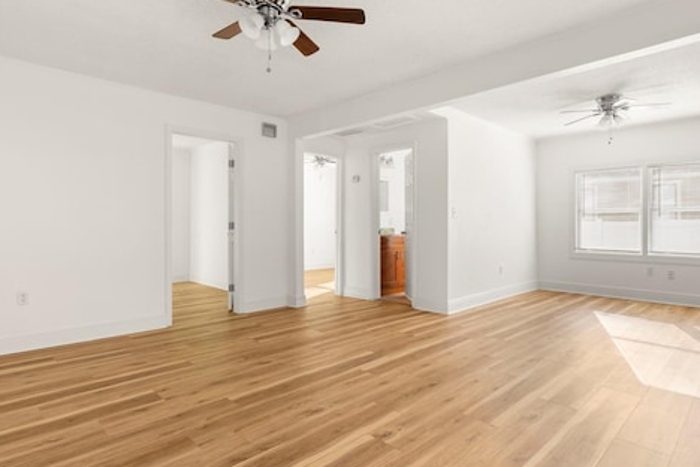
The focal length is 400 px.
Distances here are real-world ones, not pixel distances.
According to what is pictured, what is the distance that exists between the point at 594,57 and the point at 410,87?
5.77ft

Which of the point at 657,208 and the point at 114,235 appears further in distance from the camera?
the point at 657,208

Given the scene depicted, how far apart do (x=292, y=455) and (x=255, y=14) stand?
8.43 ft

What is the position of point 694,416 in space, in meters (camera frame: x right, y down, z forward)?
(2.11, 1.12, 2.25)

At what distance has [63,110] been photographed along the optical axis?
423cm

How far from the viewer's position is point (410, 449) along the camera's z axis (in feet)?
6.73

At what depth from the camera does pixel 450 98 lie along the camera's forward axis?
3.72 metres

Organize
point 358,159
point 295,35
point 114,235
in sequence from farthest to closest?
point 358,159, point 114,235, point 295,35

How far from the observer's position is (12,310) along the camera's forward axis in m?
3.98

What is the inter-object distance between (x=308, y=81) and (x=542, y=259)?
5223mm

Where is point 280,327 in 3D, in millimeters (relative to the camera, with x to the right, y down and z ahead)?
(-778, 1078, 4705)

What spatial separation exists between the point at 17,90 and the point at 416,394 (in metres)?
4.49

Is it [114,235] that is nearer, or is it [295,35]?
[295,35]

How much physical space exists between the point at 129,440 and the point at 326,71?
10.8 feet

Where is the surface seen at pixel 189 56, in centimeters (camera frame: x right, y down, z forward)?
(-142, -159, 370)

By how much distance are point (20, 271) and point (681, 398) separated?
554cm

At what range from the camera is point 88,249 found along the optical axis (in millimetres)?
4371

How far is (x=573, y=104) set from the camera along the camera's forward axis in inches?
188

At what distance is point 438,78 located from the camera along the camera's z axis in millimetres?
3797

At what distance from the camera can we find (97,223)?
443 centimetres

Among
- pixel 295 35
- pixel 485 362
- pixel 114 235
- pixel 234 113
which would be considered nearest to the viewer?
pixel 295 35

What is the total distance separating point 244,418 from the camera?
2481mm

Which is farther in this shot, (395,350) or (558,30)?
(395,350)
